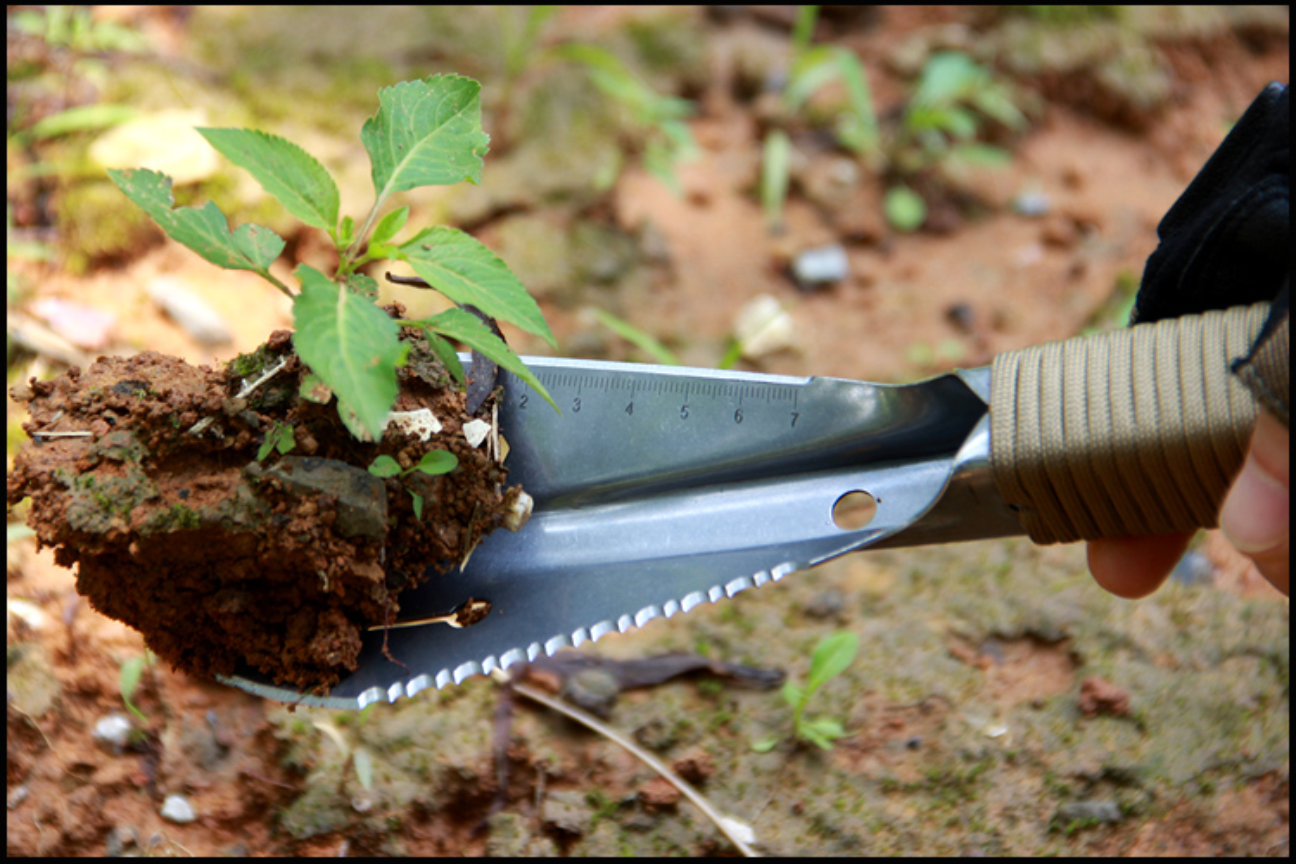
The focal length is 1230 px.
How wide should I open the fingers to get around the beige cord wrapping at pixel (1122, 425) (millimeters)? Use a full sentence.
The width across the beige cord wrapping at pixel (1122, 425) works out to 40 mm.
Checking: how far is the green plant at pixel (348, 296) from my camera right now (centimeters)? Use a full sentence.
Looking through the camera, the green plant at pixel (348, 296) is about 20.5 cm away.
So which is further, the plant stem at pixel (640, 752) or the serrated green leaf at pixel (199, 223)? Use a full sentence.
As for the plant stem at pixel (640, 752) and the serrated green leaf at pixel (199, 223), the farther away is the plant stem.
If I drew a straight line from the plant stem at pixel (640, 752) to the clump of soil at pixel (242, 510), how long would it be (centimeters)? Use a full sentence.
Between the plant stem at pixel (640, 752) and the clump of soil at pixel (242, 510), the distance is 10.7 cm.
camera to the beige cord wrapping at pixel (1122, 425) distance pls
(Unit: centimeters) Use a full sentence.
The beige cord wrapping at pixel (1122, 425) appears at a camera distance of 23.3 cm.
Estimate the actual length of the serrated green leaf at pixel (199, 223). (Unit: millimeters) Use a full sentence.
The object referred to as the serrated green leaf at pixel (199, 223) is roughly 32 mm long.
